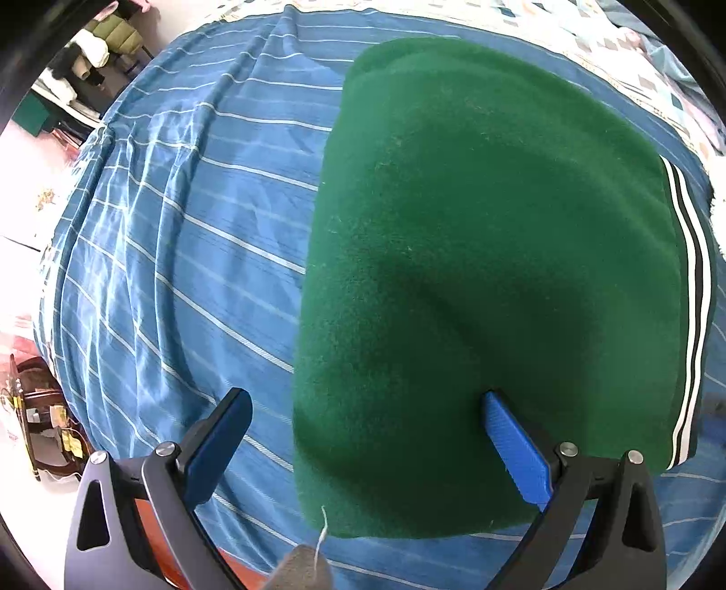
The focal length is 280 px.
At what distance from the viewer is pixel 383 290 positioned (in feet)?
0.355

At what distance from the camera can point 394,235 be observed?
110 mm

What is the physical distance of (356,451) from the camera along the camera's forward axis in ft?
0.345

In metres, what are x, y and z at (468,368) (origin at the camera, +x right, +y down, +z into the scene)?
(0.044, 0.026, 0.110)

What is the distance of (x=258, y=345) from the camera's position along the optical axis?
0.174m

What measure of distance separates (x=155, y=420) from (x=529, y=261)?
292mm

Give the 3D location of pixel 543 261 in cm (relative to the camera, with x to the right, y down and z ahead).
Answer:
(7.9, -2.0, 10.4)

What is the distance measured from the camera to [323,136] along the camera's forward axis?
0.656ft

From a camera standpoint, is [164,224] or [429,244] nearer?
[429,244]

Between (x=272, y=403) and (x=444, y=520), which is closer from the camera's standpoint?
(x=444, y=520)

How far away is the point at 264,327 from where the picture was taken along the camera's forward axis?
0.575ft

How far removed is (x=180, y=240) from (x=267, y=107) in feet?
0.524

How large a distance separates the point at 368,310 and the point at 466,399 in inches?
2.24

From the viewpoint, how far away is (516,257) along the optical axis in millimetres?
105

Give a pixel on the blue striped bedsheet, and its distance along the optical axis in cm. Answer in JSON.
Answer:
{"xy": [191, 254], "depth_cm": 19.7}

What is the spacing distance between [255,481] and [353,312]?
15.7 centimetres

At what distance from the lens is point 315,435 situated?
0.361 ft

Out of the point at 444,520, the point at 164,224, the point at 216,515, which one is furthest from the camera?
the point at 164,224
